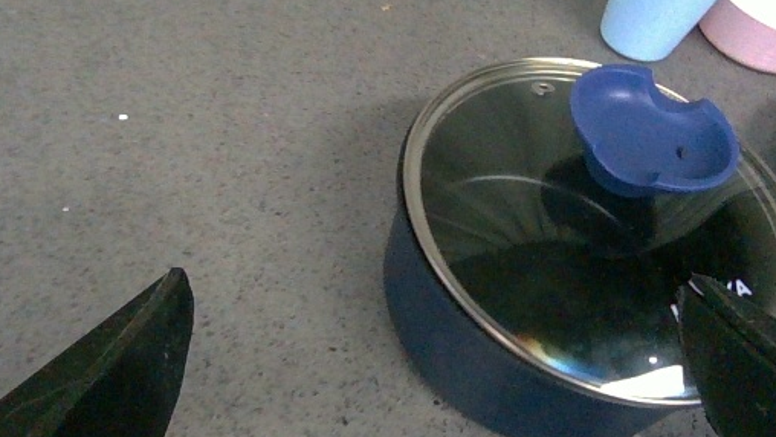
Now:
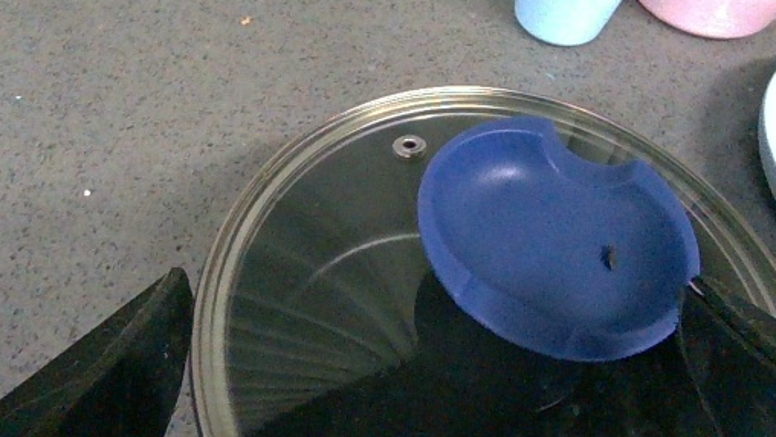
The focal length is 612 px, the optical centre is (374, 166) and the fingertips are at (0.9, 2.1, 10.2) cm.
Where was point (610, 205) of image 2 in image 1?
[685, 123]
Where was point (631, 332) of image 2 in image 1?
[691, 184]
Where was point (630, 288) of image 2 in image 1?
[693, 168]
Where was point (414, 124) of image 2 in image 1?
[543, 80]
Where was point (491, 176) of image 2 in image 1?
[612, 95]
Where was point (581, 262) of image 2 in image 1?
[663, 151]
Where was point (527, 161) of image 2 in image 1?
[634, 90]
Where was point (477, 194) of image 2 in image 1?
[602, 104]
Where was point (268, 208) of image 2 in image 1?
[440, 118]
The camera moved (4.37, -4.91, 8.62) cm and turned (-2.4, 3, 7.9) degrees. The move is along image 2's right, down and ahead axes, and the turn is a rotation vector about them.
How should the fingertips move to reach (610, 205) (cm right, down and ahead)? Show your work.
In image 1: (685, 123)
Lens distortion: small
Without the rotation = (685, 123) rotated by (2.4, -3, -7.9) degrees = (637, 59)
Shift in y = 59 − 205 = -146 px
Pixels from centre = 59 − 166 = -107 px
Depth = (focal length × move down − pixels from centre × move ahead) ÷ shift = (612 × (-4.91) − (-107) × 8.62) ÷ (-146) = (-3004.92 − (-922.34)) ÷ (-146) = -2082.58 ÷ (-146) = 14.3 cm
Right of the camera = (x − centre x) × depth ÷ focal length = (610 − 374) × 14.3 ÷ 612 = 5.5 cm
Down from the camera = (y − centre y) × depth ÷ focal length = (205 − 166) × 14.3 ÷ 612 = 0.9 cm
From the fingertips = (right, down, depth) − fingertips = (5.5, 0.9, 14.3) − (0.9, 2.1, 10.2) = (4.6, -1.2, 4.1) cm
Would closing now pinch that exact spot? no
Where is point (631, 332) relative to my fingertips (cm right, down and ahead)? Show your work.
In image 1: (691, 184)
Lens distortion: small
Without the rotation = (691, 184) rotated by (2.4, -3, -7.9) degrees = (650, 118)
Shift in y = 118 − 332 = -214 px
Pixels from centre = 118 − 166 = -48 px
Depth = (focal length × move down − pixels from centre × move ahead) ÷ shift = (612 × (-4.91) − (-48) × 8.62) ÷ (-214) = (-3004.92 − (-413.76)) ÷ (-214) = -2591.16 ÷ (-214) = 12.1 cm
Right of the camera = (x − centre x) × depth ÷ focal length = (631 − 374) × 12.1 ÷ 612 = 5.1 cm
Down from the camera = (y − centre y) × depth ÷ focal length = (332 − 166) × 12.1 ÷ 612 = 3.3 cm
From the fingertips = (right, down, depth) − fingertips = (5.1, 3.3, 12.1) − (0.9, 2.1, 10.2) = (4.2, 1.2, 1.9) cm
Would closing now pinch that exact spot? no
